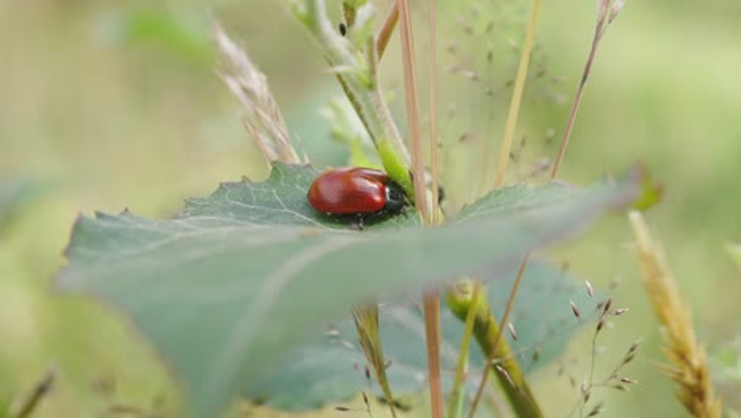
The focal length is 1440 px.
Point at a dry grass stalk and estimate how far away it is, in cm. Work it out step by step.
Position in the image: (254, 100)
Endpoints: (216, 26), (287, 162)
Apparent size = √((287 − 216)² + (162 − 26)²) = 153 px
Physical size ≈ 1.8 cm
Depth = focal length × physical size / apparent size = 1440 × 1.8 / 153 = 16.9 cm
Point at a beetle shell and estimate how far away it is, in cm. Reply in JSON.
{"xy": [350, 192], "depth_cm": 16.7}
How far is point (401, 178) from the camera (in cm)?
15.9
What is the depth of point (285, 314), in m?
0.110
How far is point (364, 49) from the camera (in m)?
0.152
